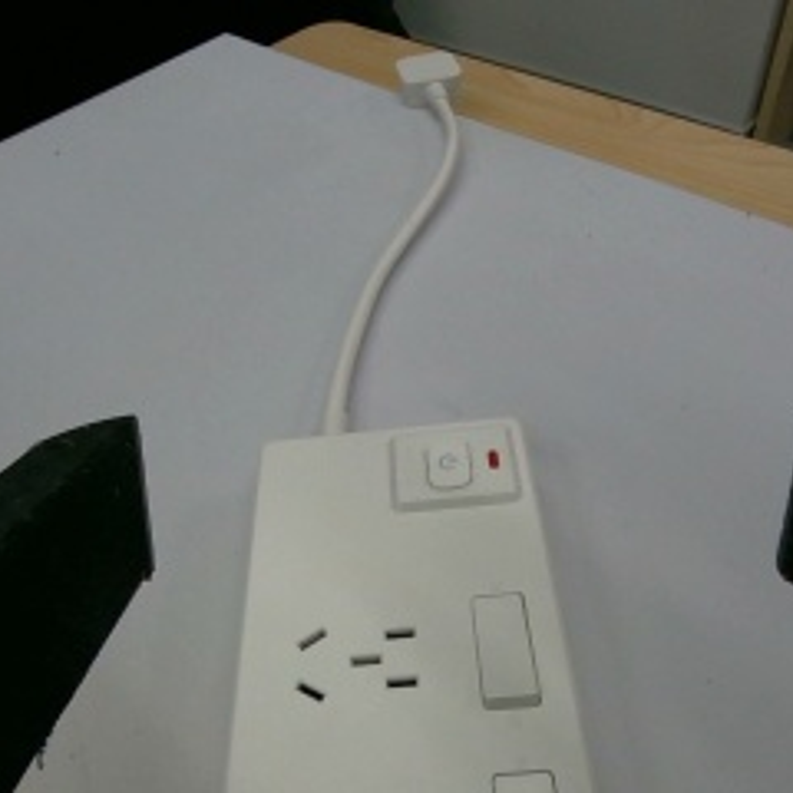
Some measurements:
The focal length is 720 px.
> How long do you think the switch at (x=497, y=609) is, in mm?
28 mm
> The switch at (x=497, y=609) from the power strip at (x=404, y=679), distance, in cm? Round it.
3 cm
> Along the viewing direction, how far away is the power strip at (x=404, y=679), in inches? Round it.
7 in
